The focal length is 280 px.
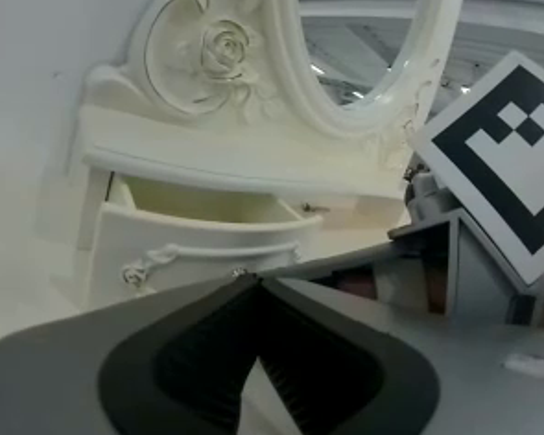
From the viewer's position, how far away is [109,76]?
21.5 centimetres

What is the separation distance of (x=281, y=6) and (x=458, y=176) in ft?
0.973

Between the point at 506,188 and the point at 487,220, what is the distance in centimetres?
1.3

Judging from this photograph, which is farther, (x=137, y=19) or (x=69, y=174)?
(x=69, y=174)

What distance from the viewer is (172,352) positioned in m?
0.072

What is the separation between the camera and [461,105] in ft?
0.301

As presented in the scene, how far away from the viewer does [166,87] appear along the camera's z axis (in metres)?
0.255

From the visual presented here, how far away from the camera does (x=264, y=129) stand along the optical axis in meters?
0.367

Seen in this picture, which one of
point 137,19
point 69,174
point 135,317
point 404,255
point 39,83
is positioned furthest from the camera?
point 69,174

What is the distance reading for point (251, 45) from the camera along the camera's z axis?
0.282m

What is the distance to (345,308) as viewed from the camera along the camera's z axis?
0.092 metres

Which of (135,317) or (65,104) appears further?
(65,104)

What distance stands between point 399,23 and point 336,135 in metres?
3.694

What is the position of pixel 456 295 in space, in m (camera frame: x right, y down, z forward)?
(0.060, 0.028, 0.086)

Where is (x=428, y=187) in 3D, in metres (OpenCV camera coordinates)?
(0.083, -0.013, 0.137)

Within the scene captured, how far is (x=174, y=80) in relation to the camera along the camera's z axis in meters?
0.257

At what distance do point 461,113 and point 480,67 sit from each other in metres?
5.103

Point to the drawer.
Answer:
(200,238)
